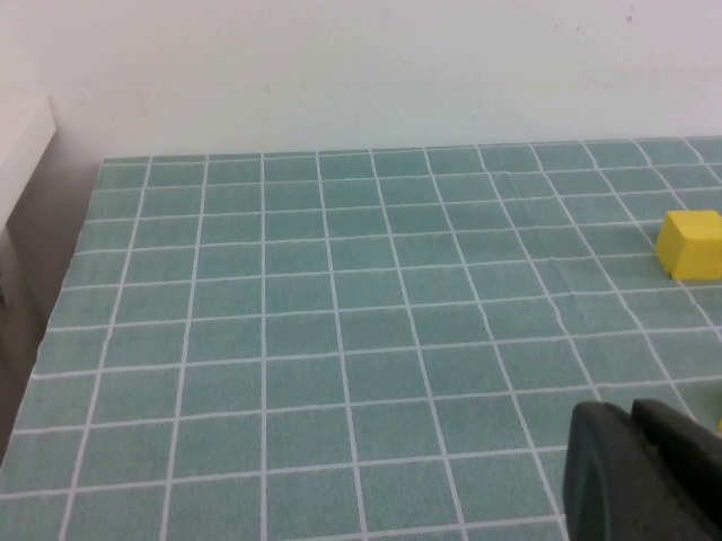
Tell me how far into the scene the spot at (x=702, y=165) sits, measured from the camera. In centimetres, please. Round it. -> 63cm
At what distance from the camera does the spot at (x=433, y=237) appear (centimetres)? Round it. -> 54cm
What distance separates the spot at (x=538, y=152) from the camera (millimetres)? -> 648mm
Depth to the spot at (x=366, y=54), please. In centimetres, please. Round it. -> 60cm
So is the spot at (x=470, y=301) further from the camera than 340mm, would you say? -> yes
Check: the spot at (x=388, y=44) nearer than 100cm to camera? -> yes
